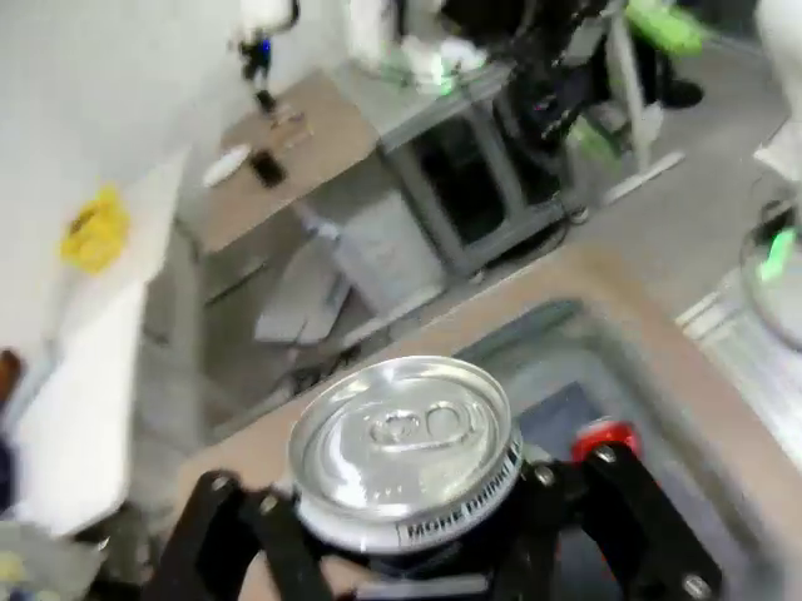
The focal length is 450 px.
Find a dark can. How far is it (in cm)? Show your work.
Location: (405, 456)
Endpoints: (295, 491), (511, 420)
Size in the image = √((511 - 295)² + (491 - 420)²) = 227 px
True size ≈ 5.6 cm
Distance = focal length · true size / size in the image = 450 · 5.6 / 227 = 11.1 cm
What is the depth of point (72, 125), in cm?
194.5
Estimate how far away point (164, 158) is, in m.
2.333
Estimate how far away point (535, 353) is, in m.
0.381
